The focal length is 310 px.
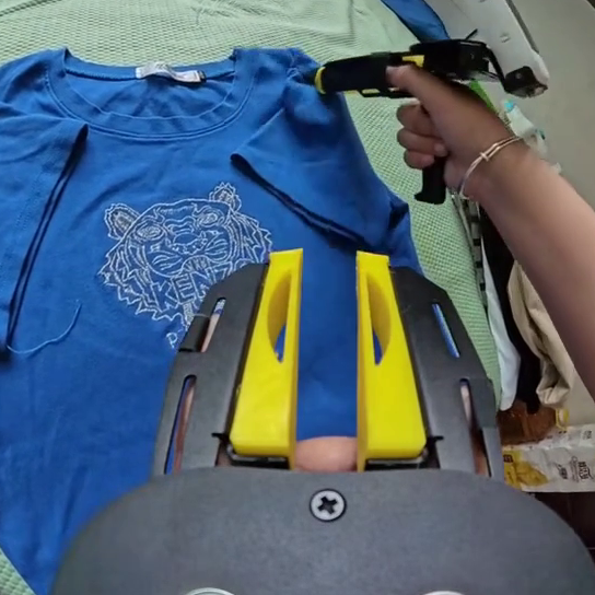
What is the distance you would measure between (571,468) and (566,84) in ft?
5.814

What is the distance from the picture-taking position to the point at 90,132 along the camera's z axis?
22.6cm

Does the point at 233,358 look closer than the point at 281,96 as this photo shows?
Yes

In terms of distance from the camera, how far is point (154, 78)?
25.9cm

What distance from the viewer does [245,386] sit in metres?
0.078

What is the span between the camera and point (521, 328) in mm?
414

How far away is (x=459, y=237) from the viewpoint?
48.5 cm

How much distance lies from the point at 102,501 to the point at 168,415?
19.7 centimetres

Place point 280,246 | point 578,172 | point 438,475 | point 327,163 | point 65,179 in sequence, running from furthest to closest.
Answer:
point 578,172 > point 327,163 > point 280,246 > point 65,179 > point 438,475

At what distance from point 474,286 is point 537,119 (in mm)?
1012

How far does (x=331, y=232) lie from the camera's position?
33.7 centimetres

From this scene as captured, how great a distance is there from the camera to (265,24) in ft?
1.281

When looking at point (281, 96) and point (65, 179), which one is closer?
point (65, 179)

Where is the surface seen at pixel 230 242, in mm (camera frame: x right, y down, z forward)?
(-63, -50, 280)

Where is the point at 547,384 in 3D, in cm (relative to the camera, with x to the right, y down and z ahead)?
(40.7, 15.6, 39.2)

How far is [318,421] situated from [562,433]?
1603 millimetres

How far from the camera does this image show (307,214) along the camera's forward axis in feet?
1.072

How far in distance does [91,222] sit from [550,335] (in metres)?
0.593

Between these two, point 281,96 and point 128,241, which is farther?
point 281,96

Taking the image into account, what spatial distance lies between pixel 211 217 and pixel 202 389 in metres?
0.230

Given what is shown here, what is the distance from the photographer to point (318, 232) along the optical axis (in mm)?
330

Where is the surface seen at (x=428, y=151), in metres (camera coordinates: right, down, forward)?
(0.108, -0.122, 0.222)

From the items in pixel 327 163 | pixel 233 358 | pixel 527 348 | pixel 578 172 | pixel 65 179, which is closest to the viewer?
pixel 233 358
